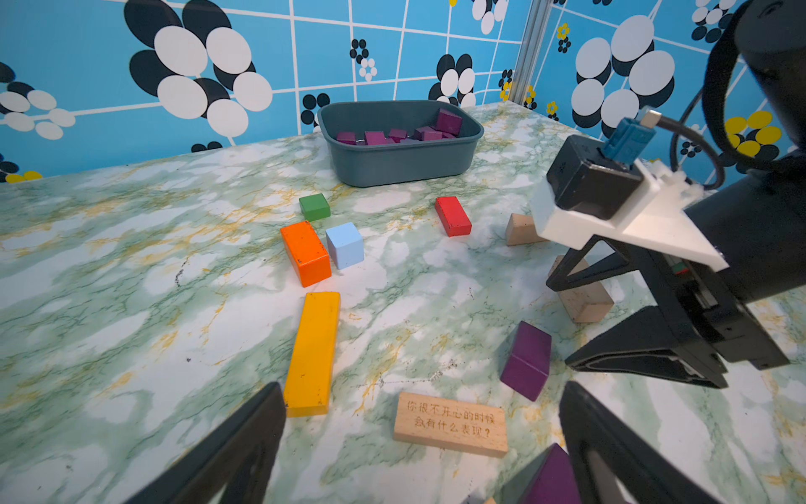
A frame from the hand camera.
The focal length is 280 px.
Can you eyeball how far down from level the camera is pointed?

44°

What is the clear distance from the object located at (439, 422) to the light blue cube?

13.7 centimetres

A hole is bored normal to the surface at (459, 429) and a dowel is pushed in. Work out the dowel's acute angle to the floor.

87°

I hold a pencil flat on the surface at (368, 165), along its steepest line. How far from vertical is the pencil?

10°

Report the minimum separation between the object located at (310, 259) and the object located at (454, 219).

14.4 centimetres

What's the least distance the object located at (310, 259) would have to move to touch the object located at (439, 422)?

13.1 centimetres

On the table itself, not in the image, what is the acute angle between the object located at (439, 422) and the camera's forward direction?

85°

